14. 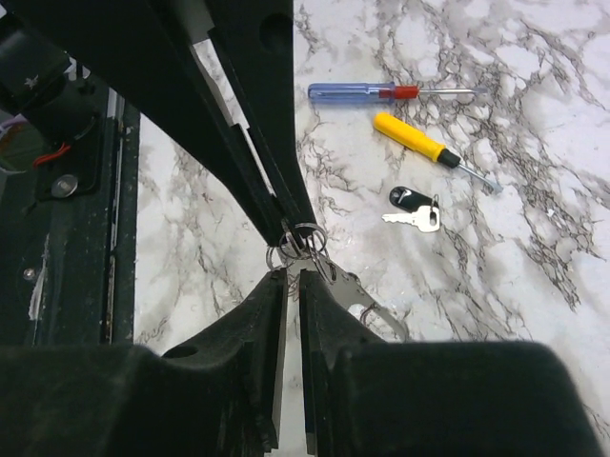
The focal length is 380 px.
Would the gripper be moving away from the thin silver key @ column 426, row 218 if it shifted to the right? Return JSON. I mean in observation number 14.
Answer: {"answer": false}
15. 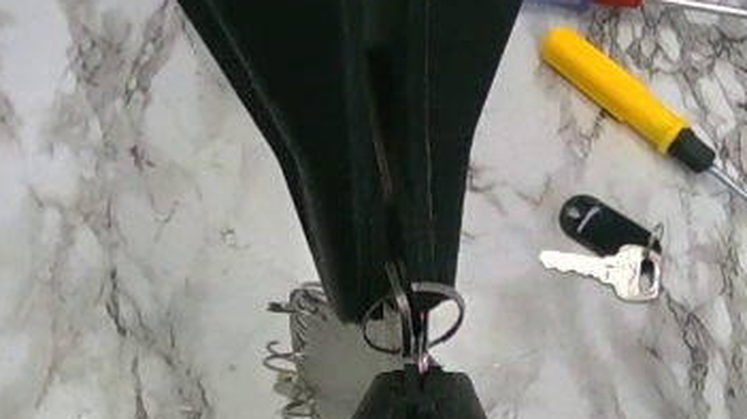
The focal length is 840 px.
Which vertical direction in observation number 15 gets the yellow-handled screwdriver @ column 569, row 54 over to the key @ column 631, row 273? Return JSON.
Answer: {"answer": "down"}
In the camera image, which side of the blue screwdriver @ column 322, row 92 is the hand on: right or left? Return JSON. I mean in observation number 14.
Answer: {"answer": "left"}
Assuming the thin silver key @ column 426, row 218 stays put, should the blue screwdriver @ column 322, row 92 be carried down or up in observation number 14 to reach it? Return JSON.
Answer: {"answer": "down"}
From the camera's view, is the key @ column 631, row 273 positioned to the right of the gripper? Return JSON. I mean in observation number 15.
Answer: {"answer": true}
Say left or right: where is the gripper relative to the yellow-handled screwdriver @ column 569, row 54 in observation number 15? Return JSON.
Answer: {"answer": "left"}
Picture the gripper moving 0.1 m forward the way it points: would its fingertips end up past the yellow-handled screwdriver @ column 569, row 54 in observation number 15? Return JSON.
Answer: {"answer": false}
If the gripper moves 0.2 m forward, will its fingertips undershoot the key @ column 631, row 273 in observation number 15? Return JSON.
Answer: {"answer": false}
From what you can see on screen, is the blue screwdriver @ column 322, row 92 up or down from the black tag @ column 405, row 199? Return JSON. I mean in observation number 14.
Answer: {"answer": "up"}
